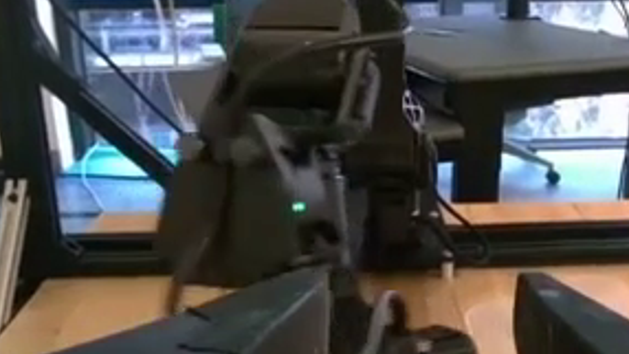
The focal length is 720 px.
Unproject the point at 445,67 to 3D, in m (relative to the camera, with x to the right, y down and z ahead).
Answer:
(0.194, -0.161, 1.034)

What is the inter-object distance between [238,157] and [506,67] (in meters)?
0.789

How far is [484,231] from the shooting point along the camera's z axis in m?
0.777

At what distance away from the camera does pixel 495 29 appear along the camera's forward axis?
138.9 centimetres

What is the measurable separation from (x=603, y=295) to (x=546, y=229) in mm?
127

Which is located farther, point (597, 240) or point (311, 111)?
point (597, 240)

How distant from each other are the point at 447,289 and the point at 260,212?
16.25 inches

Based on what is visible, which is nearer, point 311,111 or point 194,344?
point 194,344

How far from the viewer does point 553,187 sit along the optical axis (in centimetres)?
315.3

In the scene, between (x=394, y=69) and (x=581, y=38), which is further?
(x=581, y=38)

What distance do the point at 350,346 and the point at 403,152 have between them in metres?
0.377

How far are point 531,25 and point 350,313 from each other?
4.042 ft

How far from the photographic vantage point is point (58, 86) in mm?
690

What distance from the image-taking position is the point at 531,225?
790mm

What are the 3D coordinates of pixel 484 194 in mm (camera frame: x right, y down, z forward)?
(260, 26, 1063)

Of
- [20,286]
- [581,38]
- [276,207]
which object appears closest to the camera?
[276,207]

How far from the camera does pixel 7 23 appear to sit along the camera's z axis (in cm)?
66.7

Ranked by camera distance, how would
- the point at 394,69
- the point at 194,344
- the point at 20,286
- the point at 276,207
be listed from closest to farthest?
1. the point at 194,344
2. the point at 276,207
3. the point at 394,69
4. the point at 20,286

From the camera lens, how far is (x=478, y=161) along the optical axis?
3.440ft

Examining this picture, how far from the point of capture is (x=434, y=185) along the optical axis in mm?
735

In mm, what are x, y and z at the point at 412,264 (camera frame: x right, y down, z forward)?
(101, 90, 723)

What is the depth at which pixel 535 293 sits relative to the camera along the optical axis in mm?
94

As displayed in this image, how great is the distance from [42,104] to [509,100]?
2.117ft
